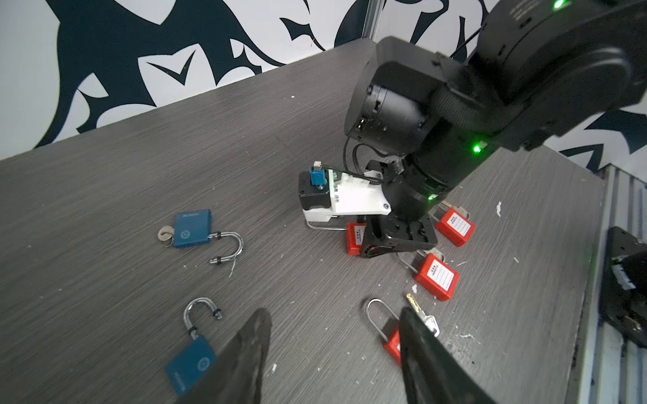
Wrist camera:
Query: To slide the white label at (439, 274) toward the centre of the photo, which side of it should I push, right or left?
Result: right
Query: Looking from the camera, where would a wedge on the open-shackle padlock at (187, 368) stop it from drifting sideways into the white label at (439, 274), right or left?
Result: right
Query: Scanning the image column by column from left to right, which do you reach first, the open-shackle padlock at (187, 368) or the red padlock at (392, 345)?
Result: the open-shackle padlock
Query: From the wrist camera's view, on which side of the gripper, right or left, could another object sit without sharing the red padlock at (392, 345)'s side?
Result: left
